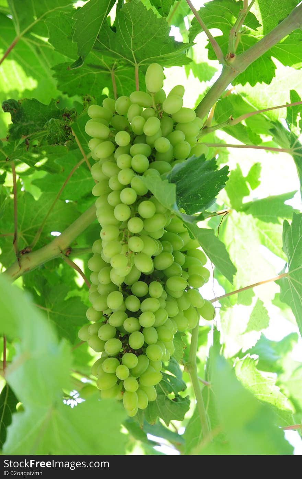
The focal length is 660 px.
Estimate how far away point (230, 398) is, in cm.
35.9
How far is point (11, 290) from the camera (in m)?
0.35
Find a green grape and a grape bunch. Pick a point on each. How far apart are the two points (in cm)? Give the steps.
Green grape: at (154, 77), depth ≈ 49.7 cm
Grape bunch: at (140, 242), depth ≈ 46.9 cm
Gap in the image plane ≈ 12.5 cm
Depth gap = 49.7 - 46.9 = 2.8 cm
Total distance = sqrt(gap in the image plane^2 + depth gap^2) = sqrt(12.5^2 + 2.8^2) = 12.8 cm
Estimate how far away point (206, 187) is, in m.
0.50
